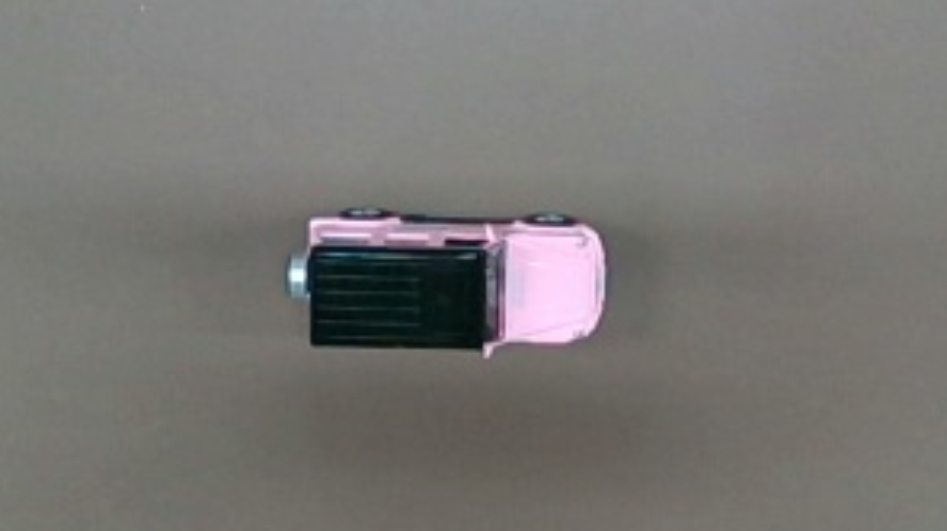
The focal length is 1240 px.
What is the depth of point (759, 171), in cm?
54.2
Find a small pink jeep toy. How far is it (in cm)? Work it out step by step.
Position in the image: (382, 279)
Endpoints: (289, 276), (602, 287)
Apparent size = sqrt((602 - 289)**2 + (287 - 276)**2) = 313 px
Actual size ~ 12.9 cm
Distance from the camera = focal length * actual size / apparent size = 1240 * 12.9 / 313 = 51.1 cm
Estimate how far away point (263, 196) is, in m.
0.542
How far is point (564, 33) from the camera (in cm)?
53.2
